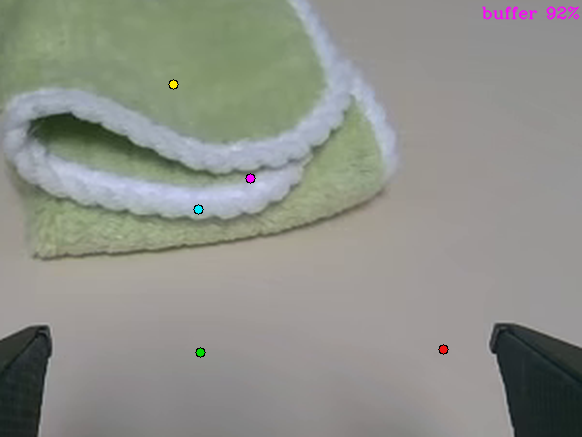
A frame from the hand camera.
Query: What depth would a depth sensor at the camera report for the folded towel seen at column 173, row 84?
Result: 10 inches.
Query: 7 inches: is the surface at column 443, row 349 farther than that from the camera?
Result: Yes.
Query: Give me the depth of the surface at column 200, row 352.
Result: 9 inches.
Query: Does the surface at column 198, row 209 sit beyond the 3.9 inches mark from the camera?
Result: Yes.
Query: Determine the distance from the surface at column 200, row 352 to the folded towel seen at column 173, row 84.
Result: 3 inches.
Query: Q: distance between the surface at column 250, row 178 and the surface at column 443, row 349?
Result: 3 inches.
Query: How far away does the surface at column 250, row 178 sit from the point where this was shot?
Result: 10 inches.
